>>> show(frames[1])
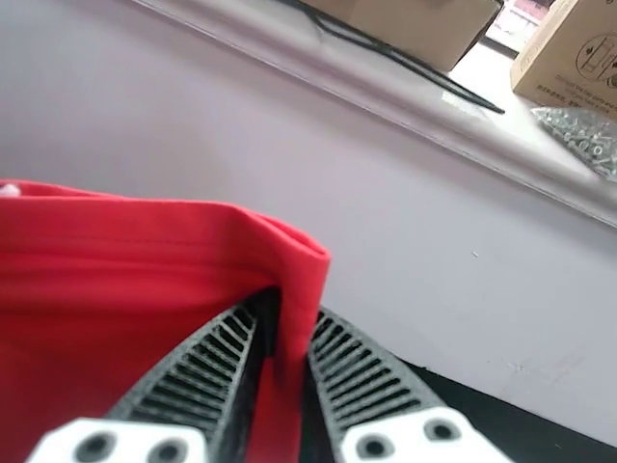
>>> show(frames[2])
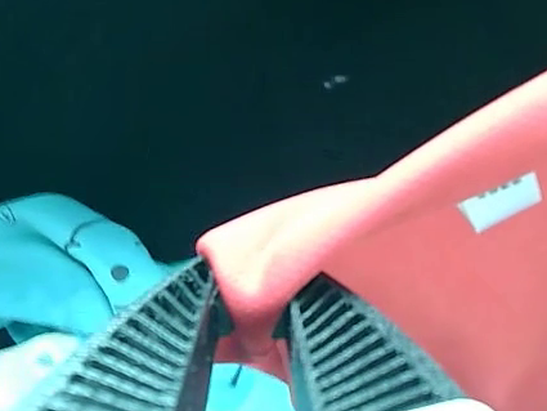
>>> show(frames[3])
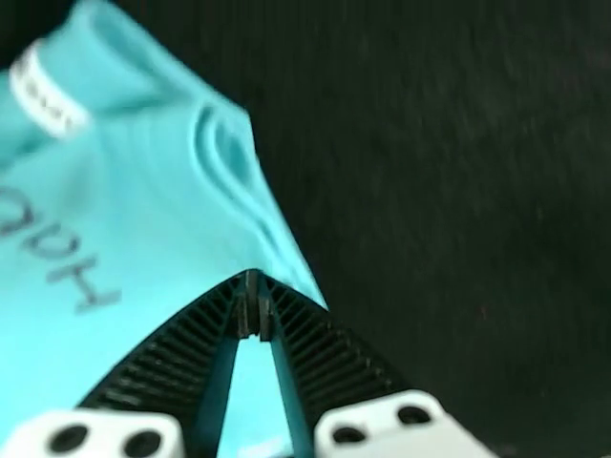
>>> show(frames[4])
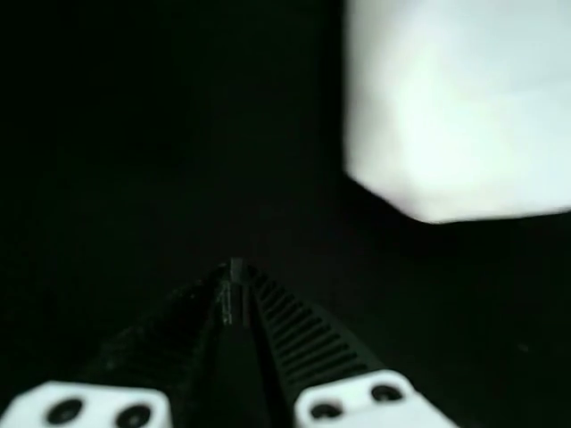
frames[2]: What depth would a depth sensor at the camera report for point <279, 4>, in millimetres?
Its depth is about 340 mm.
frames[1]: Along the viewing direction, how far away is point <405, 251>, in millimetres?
About 373 mm from the camera.
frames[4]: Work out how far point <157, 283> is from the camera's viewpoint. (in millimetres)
180 mm from the camera.
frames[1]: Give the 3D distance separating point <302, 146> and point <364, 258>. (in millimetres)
Approximately 116 mm.
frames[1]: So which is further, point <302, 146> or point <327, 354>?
It's point <302, 146>.
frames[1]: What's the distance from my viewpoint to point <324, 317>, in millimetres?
About 119 mm from the camera.
